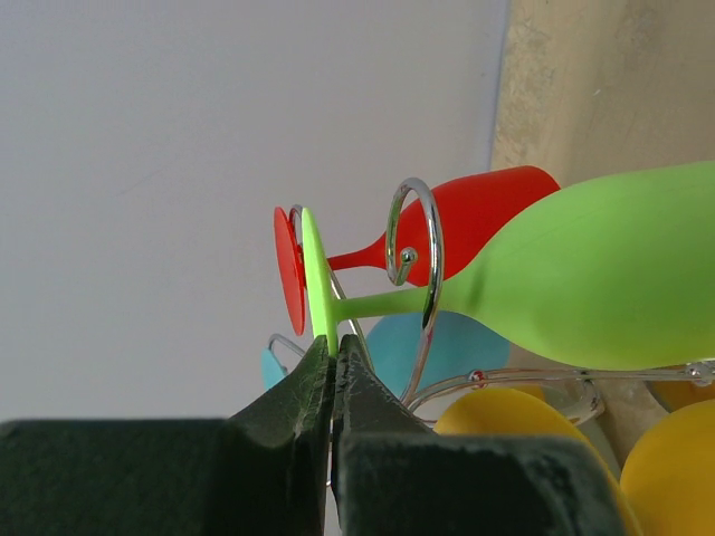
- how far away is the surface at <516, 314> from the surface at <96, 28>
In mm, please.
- 454 millimeters
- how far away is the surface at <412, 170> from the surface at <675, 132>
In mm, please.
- 284 millimeters
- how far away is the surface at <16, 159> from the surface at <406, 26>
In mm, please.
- 434 millimeters
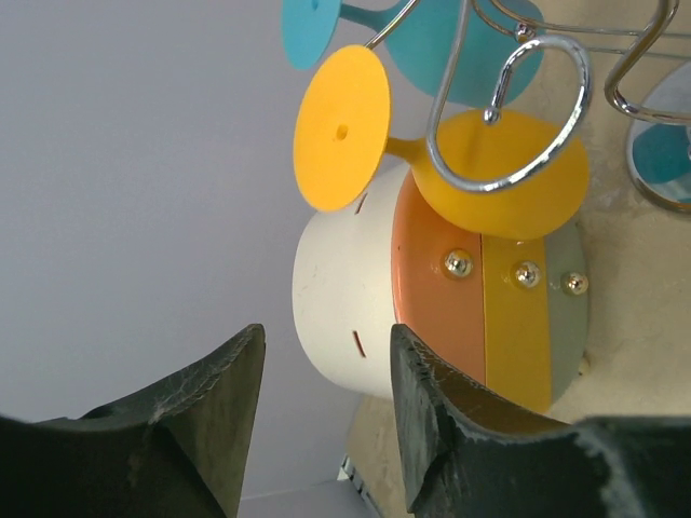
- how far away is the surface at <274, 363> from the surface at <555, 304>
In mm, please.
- 402 millimeters
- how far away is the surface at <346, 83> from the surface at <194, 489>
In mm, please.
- 171 millimeters
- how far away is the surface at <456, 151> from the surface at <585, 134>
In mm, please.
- 298 millimeters
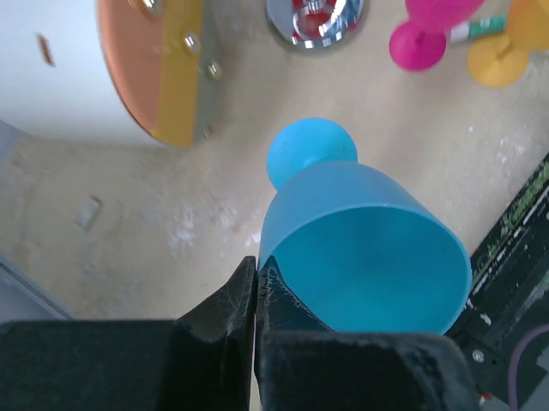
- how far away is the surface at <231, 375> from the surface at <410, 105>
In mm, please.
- 480 millimeters
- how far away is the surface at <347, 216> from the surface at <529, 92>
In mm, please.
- 409 millimeters
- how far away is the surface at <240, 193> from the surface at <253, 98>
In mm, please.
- 145 millimeters
